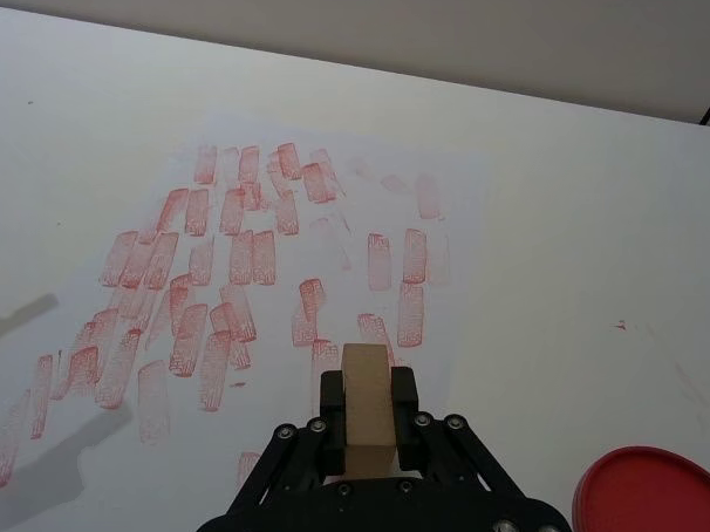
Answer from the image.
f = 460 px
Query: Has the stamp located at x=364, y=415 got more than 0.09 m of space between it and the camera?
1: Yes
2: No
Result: 1
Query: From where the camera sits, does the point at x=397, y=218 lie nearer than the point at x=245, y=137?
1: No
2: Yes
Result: 2
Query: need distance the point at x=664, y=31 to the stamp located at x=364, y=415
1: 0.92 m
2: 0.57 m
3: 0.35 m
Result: 3
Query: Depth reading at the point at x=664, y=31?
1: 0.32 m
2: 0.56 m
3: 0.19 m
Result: 1
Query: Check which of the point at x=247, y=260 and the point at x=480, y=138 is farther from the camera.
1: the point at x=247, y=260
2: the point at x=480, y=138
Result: 2
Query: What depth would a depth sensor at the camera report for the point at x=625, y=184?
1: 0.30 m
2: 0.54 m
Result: 1
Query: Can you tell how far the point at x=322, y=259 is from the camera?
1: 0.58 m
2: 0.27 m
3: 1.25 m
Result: 2
